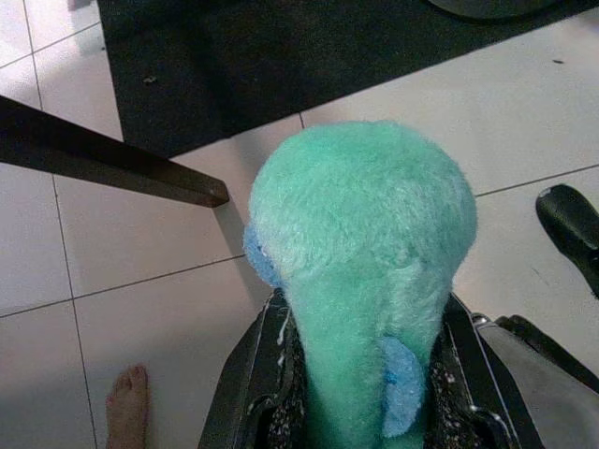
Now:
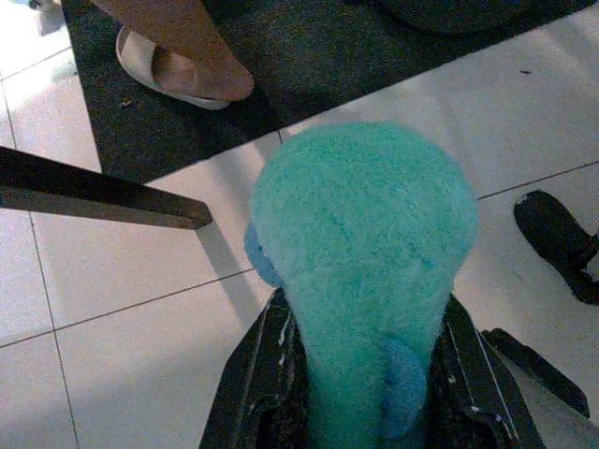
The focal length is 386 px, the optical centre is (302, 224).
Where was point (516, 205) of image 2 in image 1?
[538, 198]
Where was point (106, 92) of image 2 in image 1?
[132, 68]
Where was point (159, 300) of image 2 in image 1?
[174, 275]
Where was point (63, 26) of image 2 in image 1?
[93, 2]
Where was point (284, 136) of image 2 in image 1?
[305, 119]
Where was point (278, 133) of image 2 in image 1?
[300, 115]
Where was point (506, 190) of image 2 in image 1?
[529, 183]
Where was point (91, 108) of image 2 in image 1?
[116, 83]
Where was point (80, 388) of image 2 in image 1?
[95, 355]
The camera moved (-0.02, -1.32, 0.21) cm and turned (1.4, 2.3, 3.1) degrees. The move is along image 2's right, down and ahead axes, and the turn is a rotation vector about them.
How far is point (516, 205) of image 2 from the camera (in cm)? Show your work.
Match in image 1: (538, 198)
Lens distortion: small
Corrected for the turn = (538, 198) rotated by (-1.4, -2.3, -3.1) degrees = (515, 196)
Parallax in y = 196 - 205 = -9 px, too small to triangulate
Depth by eye ≈ 60.2 cm
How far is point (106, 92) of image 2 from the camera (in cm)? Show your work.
Match in image 1: (132, 68)
Lens distortion: small
Corrected for the turn = (132, 68) rotated by (-1.4, -2.3, -3.1) degrees = (107, 86)
Parallax in y = 86 - 92 = -6 px, too small to triangulate
Depth by eye ≈ 78.5 cm
